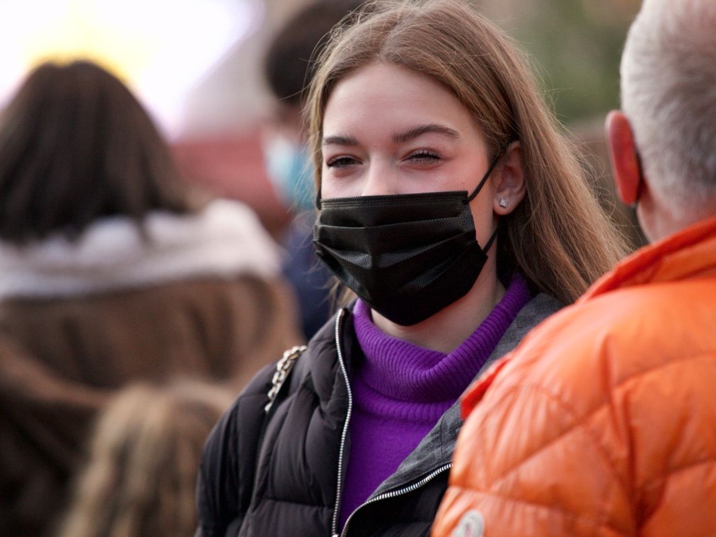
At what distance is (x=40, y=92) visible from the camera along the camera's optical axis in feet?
23.7

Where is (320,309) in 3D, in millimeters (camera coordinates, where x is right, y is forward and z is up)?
(-154, 8218, -166)

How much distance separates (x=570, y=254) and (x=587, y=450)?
74.1 inches

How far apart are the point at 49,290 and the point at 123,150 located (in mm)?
558

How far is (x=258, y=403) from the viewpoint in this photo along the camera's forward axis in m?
4.57

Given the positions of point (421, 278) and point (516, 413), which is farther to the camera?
point (421, 278)

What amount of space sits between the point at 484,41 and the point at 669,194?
4.66 feet

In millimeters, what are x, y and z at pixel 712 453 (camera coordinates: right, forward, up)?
(450, 2558, -235)

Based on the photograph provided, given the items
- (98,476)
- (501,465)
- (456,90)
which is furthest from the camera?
(98,476)

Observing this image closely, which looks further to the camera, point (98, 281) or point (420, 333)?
point (98, 281)

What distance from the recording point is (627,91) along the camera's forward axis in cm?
310

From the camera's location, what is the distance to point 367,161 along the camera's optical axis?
13.8ft

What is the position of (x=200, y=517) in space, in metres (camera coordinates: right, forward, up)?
(-0.36, 4.65, -0.58)

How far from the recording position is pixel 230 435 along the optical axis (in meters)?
4.59

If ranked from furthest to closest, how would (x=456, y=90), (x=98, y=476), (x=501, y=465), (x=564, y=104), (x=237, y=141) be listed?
1. (x=237, y=141)
2. (x=564, y=104)
3. (x=98, y=476)
4. (x=456, y=90)
5. (x=501, y=465)

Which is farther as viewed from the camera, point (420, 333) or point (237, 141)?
point (237, 141)

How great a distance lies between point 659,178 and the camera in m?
3.00

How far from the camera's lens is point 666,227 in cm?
307

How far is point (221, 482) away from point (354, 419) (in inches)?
18.6

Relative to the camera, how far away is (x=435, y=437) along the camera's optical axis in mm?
3745

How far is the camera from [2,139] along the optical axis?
7081mm

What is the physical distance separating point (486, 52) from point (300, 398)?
85 cm

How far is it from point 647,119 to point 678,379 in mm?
510
